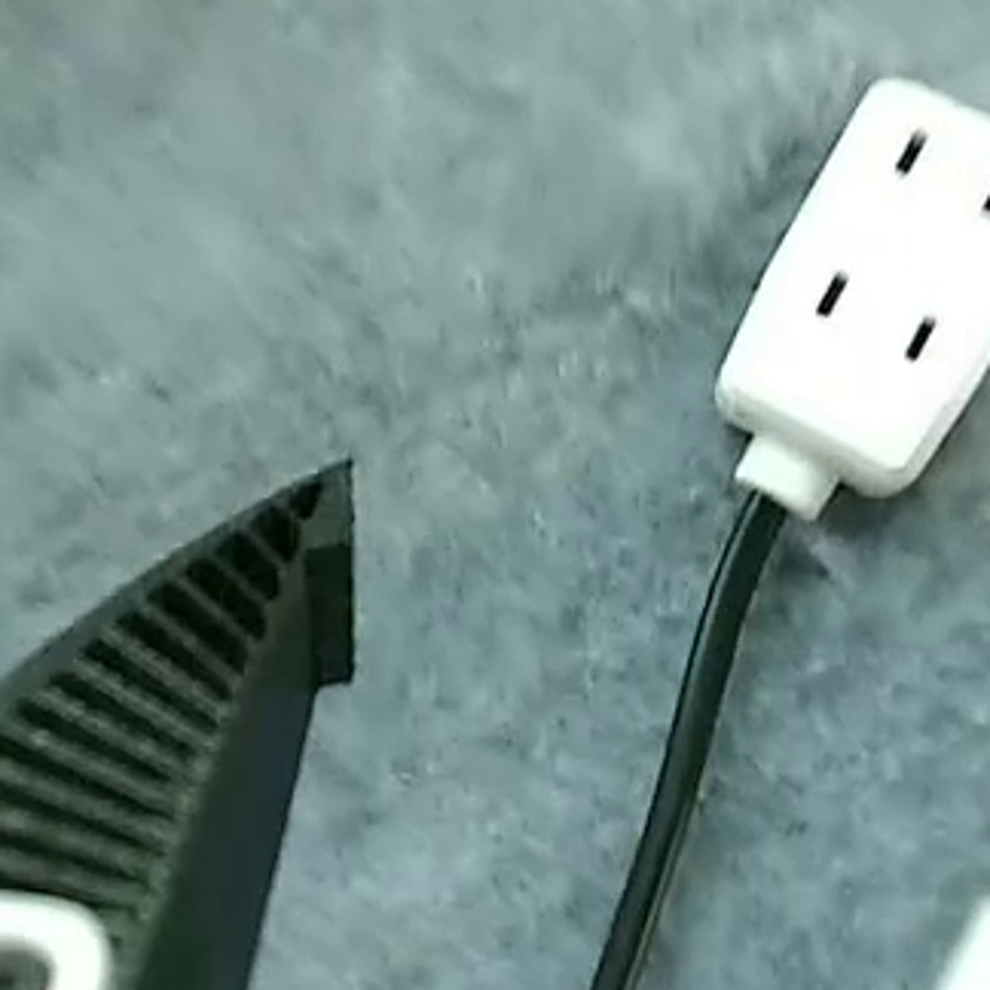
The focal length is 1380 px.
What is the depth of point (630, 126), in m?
0.208
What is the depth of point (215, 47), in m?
0.227
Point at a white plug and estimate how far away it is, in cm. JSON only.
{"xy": [909, 264], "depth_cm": 17.7}
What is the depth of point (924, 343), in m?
0.175
